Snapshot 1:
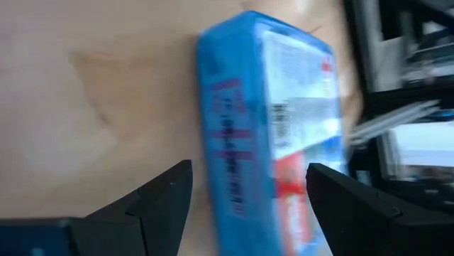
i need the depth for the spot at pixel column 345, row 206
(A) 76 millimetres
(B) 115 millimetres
A
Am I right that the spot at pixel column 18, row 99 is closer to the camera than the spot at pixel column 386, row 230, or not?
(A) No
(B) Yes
A
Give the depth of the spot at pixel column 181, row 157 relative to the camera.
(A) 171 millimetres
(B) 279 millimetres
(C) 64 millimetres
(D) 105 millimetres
A
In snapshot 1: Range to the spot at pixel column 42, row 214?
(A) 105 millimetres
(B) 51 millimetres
A
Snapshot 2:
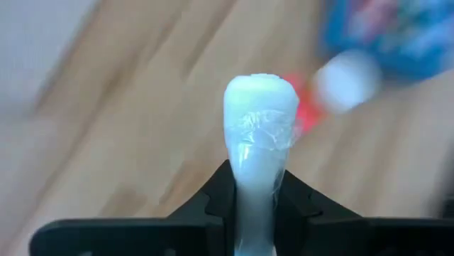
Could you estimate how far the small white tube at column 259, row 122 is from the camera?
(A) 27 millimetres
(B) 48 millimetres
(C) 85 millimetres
C
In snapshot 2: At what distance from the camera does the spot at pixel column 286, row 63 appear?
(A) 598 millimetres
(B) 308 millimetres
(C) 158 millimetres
B
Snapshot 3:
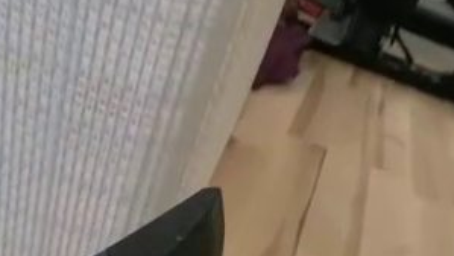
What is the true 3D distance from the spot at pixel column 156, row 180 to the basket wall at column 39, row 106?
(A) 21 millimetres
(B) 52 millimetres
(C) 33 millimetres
B
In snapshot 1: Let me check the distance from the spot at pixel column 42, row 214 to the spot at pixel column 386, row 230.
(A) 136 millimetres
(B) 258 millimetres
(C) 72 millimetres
A
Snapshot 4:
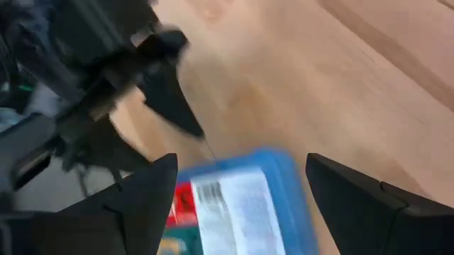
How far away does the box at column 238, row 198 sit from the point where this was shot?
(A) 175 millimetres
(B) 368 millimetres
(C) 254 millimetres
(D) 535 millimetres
A
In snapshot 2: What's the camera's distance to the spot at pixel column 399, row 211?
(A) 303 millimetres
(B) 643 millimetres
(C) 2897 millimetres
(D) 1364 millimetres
A
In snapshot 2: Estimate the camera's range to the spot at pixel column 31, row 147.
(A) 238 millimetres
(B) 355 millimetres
A
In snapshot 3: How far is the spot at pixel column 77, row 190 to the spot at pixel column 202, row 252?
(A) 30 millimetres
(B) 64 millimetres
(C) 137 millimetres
C
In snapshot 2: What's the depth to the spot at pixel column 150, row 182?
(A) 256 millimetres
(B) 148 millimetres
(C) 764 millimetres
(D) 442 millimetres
A
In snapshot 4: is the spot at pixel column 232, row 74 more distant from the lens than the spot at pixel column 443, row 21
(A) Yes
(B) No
A
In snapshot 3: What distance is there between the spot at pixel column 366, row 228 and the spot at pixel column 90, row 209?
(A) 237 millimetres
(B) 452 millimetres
A
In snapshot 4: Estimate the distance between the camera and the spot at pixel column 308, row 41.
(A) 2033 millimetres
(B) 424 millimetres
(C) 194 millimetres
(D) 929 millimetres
C
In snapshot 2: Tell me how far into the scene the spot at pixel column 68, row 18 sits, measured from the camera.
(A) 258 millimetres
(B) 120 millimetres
A
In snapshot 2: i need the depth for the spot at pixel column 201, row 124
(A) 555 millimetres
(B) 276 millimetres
B
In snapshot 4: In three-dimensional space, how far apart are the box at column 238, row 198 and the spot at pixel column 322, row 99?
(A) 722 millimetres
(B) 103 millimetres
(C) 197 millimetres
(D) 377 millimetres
B
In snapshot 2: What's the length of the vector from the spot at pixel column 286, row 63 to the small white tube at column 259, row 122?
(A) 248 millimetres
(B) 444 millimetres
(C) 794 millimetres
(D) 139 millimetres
A
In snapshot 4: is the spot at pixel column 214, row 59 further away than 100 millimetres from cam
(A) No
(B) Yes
B
